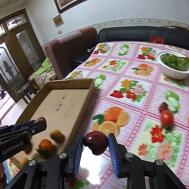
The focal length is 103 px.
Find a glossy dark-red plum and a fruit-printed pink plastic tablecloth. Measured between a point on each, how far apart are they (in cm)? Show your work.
Glossy dark-red plum: pixel (96, 142), depth ≈ 10.9 cm
Fruit-printed pink plastic tablecloth: pixel (134, 78), depth ≈ 30.5 cm
Difference across the image ≈ 18.6 cm
Depth difference = 30.5 − 10.9 = 19.6 cm
Straight-line distance = √(difference across the image² + depth difference²) = √(18.6² + 19.6²) = 27.0 cm
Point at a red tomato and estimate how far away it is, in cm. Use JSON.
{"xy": [166, 117], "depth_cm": 16.2}
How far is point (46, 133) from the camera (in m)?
0.241
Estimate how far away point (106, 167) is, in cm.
16.2
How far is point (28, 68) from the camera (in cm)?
241.7
